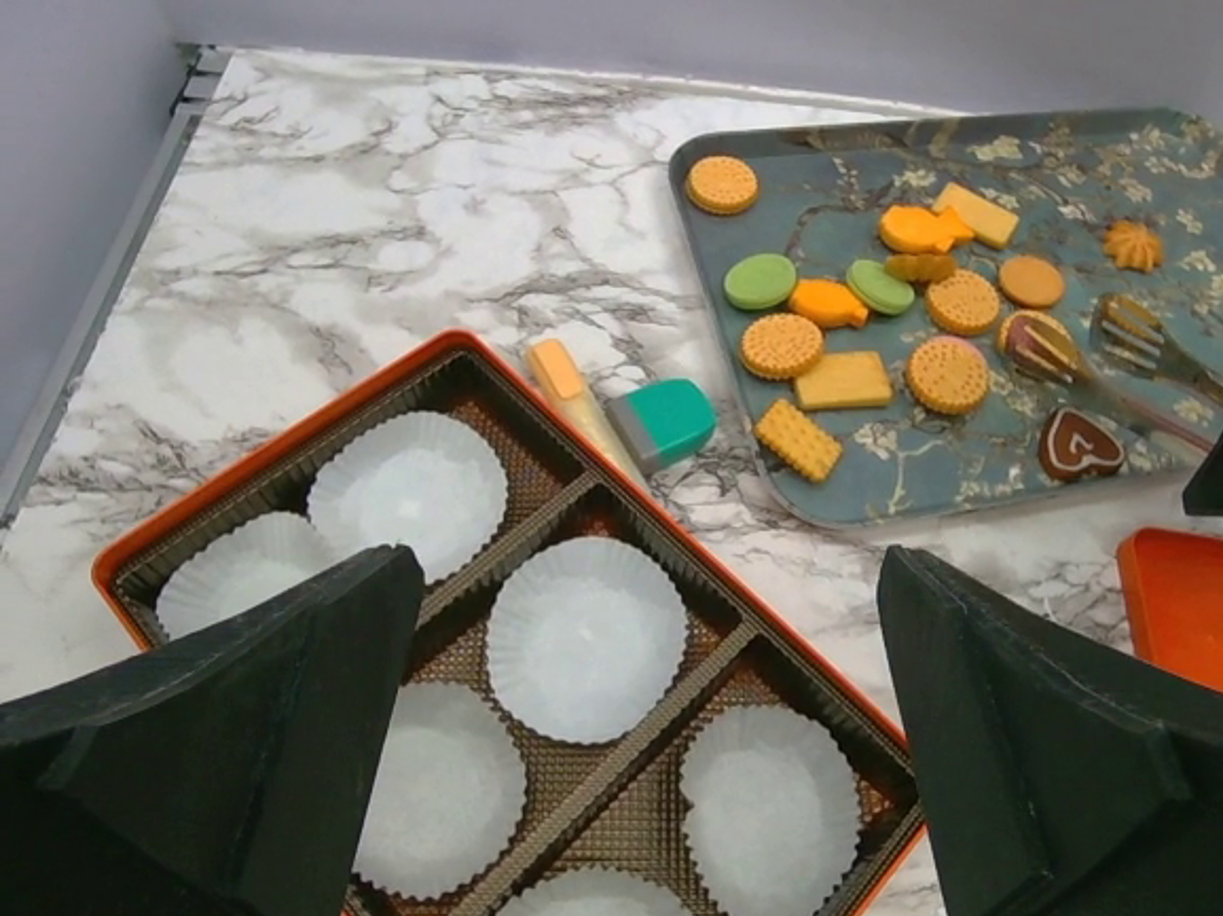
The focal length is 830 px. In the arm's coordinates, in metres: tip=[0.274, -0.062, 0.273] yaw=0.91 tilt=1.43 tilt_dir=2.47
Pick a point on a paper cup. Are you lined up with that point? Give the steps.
Paper cup: pixel (585, 652)
Going straight down, the gripper lands at: (609, 795)
Gap right in the picture ≈ -0.015 m
Gap up in the picture ≈ 0.071 m
Picture right, in the arm's axes = (cos(yaw), sin(yaw)) = (cos(0.91), sin(0.91)) = (0.614, 0.790)
Picture up, in the arm's axes = (-sin(yaw), cos(yaw)) = (-0.790, 0.614)
Move = gap right × picture right + gap up × picture up = -0.015 × (0.614, 0.790) + 0.071 × (-0.790, 0.614) = (-0.065, 0.032) m
New position = tip + move = (0.274, -0.062) + (-0.065, 0.032) = (0.209, -0.030) m
Distance to move = √((-0.065)² + 0.032²) = 0.072 m
Lined up (within 0.02 m)? 0.072 ≥ 0.02, so no
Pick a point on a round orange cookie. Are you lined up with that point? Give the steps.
Round orange cookie: pixel (946, 369)
Going straight down, the gripper lands at: (609, 795)
Gap right in the picture ≈ 0.186 m
Gap up in the picture ≈ 0.241 m
Picture right, in the arm's axes = (cos(yaw), sin(yaw)) = (cos(0.91), sin(0.91)) = (0.614, 0.790)
Picture up, in the arm's axes = (-sin(yaw), cos(yaw)) = (-0.790, 0.614)
Move = gap right × picture right + gap up × picture up = 0.186 × (0.614, 0.790) + 0.241 × (-0.790, 0.614) = (-0.076, 0.295) m
New position = tip + move = (0.274, -0.062) + (-0.076, 0.295) = (0.198, 0.233) m
Distance to move = √((-0.076)² + 0.295²) = 0.305 m
Lined up (within 0.02 m)? 0.305 ≥ 0.02, so no
